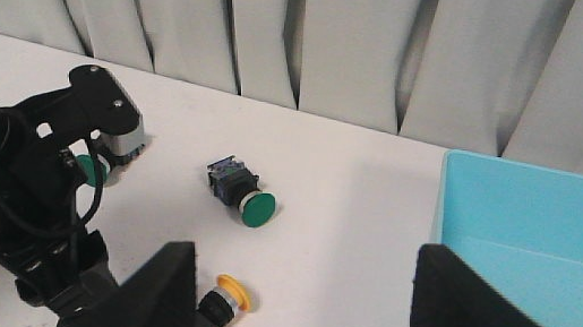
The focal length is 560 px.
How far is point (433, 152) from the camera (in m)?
0.645
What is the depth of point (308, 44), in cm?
60.2
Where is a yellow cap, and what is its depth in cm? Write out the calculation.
Pixel: (224, 281)
Edges: (221, 275), (249, 307)
Span in the image = √((249 − 221)² + (307 − 275)²) = 43 px
Real span ≈ 3.5 cm
Distance from the camera = focal length × real span / span in the image = 560 × 3.5 / 43 = 45.6 cm
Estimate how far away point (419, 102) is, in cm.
61.7
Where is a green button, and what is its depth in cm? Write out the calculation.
Pixel: (259, 207)
Edges: (245, 223), (272, 196)
Span in the image = √((272 − 245)² + (223 − 196)²) = 38 px
Real span ≈ 3.7 cm
Distance from the camera = focal length × real span / span in the image = 560 × 3.7 / 38 = 54.5 cm
